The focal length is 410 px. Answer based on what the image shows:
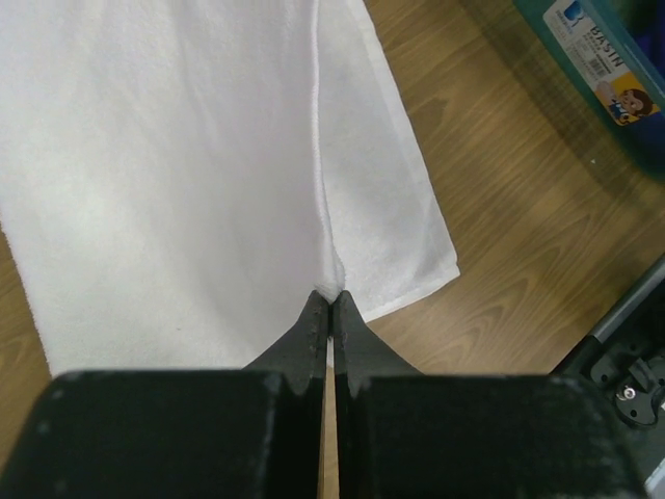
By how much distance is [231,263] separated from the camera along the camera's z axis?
296 millimetres

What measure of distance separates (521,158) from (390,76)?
0.14m

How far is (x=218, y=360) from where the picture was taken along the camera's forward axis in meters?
0.30

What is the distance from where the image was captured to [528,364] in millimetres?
352

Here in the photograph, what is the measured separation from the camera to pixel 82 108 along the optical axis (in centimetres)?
30.8

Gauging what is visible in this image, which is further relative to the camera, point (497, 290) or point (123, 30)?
point (497, 290)

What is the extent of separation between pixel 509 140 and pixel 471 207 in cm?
7.7

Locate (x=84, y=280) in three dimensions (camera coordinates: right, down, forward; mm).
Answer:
(-188, 27, 302)

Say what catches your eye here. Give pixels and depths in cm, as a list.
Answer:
- white label (607,52): 33.2 cm

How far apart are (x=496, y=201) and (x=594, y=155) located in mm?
116

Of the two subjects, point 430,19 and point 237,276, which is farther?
point 430,19

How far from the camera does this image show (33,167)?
30.1 cm

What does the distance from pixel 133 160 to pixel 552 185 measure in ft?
1.20

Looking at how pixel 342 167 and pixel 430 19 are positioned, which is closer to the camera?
pixel 342 167

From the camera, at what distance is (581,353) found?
0.36 m

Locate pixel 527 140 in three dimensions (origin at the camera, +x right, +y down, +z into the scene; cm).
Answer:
(18.2, -9.8, 38.0)

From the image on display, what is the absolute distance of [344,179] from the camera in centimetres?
35.1

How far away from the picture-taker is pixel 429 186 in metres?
0.36
